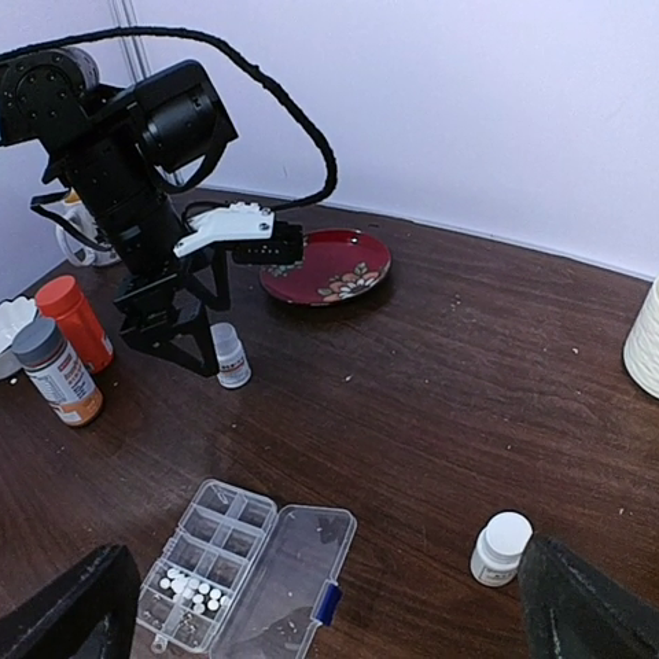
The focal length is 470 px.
To blur out the orange bottle seen at 59,301 for privacy, which half of the image should I blur, right or left? Return JSON.
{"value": "left"}
Which side of the orange bottle seen at 59,301 would you tap to send it away from the middle of the picture, left or right? Return JSON.
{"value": "right"}
A helper must lay a rope straight from the camera to one object. Which requires the shortest rope, the small white bottle seen at 504,536 or the orange bottle seen at 59,301? Return JSON.
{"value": "the small white bottle"}
Would turning the camera to the left make the small white bottle seen at 504,536 drift toward the edge of the frame? Return JSON.
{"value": "yes"}
